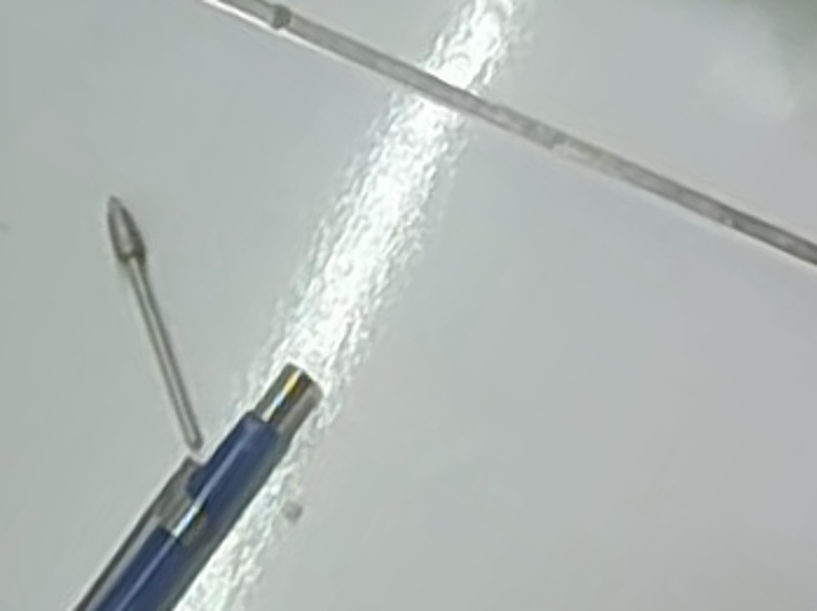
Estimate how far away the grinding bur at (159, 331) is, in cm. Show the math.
Edges: (114, 196), (194, 461)
Real span: about 4.7 cm
Span in pixels = sqrt((194 - 114)^2 + (461 - 196)^2) = 277 px
Focal length: about 1540 px
Distance from the camera = focal length * real span / span in pixels = 1540 * 4.7 / 277 = 26.1 cm
